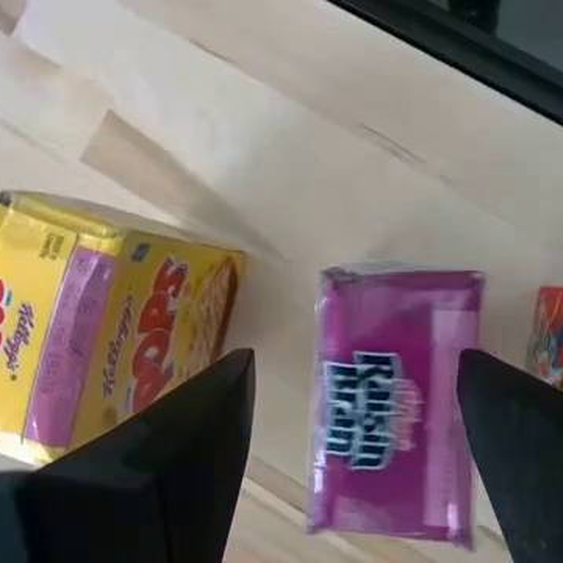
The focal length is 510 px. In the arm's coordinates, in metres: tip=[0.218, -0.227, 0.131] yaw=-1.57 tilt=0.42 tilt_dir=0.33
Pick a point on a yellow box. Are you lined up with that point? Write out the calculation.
Yellow box: pixel (103, 296)
Going straight down, the gripper lands at: (369, 362)
Error right in the picture ≈ -0.073 m
Error up in the picture ≈ 0.017 m
Picture right, in the arm's axes = (cos(yaw), sin(yaw)) = (cos(-1.57), sin(-1.57)) = (0.001, -1.000)
Picture up, in the arm's axes = (-sin(yaw), cos(yaw)) = (1.000, 0.001)
Move = error right · picture right + error up · picture up = -0.073 · (0.001, -1.000) + 0.017 · (1.000, 0.001) = (0.017, 0.073) m
New position = tip + move = (0.218, -0.227) + (0.017, 0.073) = (0.235, -0.154) m
Length of the move = √(0.017² + 0.073²) = 0.075 m
Lined up (within 0.02 m)? 0.075 ≥ 0.02, so no
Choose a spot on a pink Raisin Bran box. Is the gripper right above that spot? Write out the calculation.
Pink Raisin Bran box: pixel (393, 466)
Going straight down, the gripper lands at: (369, 362)
Error right in the picture ≈ 0.006 m
Error up in the picture ≈ -0.027 m
Picture right, in the arm's axes = (cos(yaw), sin(yaw)) = (cos(-1.57), sin(-1.57)) = (0.001, -1.000)
Picture up, in the arm's axes = (-sin(yaw), cos(yaw)) = (1.000, 0.001)
Move = error right · picture right + error up · picture up = 0.006 · (0.001, -1.000) + (-0.027) · (1.000, 0.001) = (-0.027, -0.006) m
New position = tip + move = (0.218, -0.227) + (-0.027, -0.006) = (0.191, -0.233) m
Length of the move = √((-0.027)² + (-0.006)²) = 0.028 m
Lined up (within 0.02 m)? 0.028 ≥ 0.02, so no
